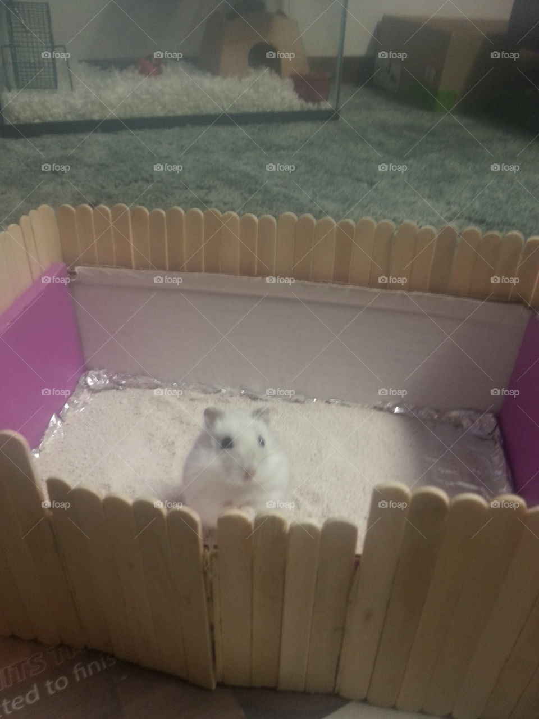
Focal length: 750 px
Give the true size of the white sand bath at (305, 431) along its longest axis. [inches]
9.5 in
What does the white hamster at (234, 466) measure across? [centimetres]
4.6 cm
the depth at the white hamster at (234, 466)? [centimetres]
31.4 cm
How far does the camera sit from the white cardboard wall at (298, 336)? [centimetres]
41.1 cm
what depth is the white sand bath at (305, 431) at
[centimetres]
40.7 cm
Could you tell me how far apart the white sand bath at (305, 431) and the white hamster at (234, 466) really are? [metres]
0.099 m
